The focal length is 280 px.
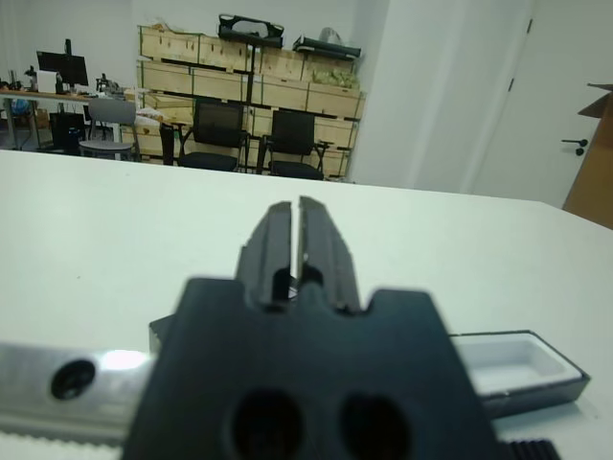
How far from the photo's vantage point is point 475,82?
2.833 m

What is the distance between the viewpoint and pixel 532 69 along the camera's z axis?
96.56 inches

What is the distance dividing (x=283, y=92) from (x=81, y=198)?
125.77 inches

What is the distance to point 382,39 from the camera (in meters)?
2.747

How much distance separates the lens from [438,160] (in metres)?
3.169

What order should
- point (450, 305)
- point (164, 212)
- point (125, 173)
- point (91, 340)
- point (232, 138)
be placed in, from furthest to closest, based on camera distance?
1. point (232, 138)
2. point (125, 173)
3. point (164, 212)
4. point (450, 305)
5. point (91, 340)

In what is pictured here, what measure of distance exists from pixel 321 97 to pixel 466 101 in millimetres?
1524

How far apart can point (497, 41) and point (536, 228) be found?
10.348 feet

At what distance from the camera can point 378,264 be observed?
1.160 ft

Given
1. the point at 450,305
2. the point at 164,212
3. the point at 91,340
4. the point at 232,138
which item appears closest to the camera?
the point at 91,340

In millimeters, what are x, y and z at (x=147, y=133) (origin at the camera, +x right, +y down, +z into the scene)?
(-1479, -999, 2867)

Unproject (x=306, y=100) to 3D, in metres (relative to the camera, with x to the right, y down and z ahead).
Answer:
(0.166, -1.514, 3.243)

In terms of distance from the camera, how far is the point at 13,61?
314.4 cm

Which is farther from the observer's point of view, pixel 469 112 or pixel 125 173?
pixel 469 112

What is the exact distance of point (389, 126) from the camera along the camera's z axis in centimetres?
307.2

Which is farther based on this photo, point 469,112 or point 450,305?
point 469,112

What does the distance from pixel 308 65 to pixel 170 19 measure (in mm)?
1596

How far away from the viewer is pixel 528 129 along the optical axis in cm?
248.0

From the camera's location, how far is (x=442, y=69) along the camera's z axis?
2817 mm

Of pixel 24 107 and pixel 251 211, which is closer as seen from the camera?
pixel 251 211

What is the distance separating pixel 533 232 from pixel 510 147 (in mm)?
2745

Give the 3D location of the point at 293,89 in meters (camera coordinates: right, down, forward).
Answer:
(0.012, -1.610, 3.193)

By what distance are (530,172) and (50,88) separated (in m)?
4.418
